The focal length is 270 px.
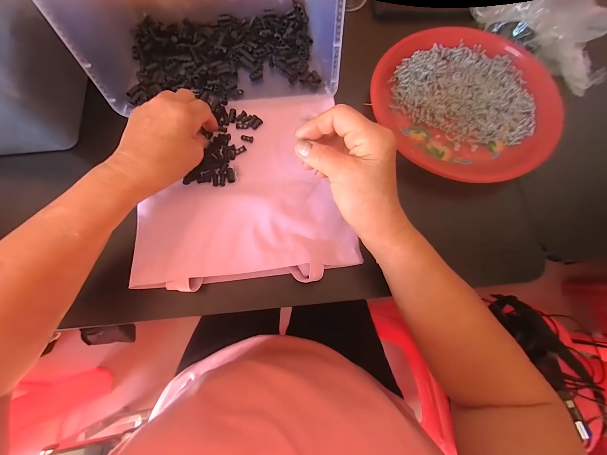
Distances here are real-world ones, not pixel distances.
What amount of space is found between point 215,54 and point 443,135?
0.34 meters

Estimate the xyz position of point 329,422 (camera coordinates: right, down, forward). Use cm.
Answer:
(2.3, 17.1, 23.8)

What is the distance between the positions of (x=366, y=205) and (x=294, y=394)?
0.656 ft

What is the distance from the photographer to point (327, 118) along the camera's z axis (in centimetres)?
23.7

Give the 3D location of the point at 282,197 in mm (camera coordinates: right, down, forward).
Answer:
(-25, -36, 329)

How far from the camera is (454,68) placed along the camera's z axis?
15.22 inches

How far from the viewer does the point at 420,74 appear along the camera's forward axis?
38.2 centimetres

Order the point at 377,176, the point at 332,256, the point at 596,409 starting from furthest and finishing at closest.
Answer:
the point at 596,409 > the point at 332,256 > the point at 377,176

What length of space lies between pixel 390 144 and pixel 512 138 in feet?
0.82

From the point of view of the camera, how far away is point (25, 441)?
69.0 cm

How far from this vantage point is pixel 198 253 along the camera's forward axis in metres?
0.30

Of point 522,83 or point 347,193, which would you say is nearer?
point 347,193

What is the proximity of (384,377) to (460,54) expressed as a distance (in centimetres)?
52.2

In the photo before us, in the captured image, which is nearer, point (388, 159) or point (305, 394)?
point (388, 159)

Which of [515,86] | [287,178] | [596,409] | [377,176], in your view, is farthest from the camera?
[596,409]

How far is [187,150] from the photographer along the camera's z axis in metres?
0.28

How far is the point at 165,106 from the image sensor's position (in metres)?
0.26

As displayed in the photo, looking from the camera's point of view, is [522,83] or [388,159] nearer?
[388,159]

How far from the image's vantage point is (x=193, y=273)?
29.1 cm

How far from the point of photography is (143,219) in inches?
12.82

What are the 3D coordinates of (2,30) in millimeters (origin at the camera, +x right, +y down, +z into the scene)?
(-280, -183, 251)

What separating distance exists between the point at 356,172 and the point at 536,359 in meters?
0.58

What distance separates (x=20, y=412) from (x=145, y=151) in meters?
0.94
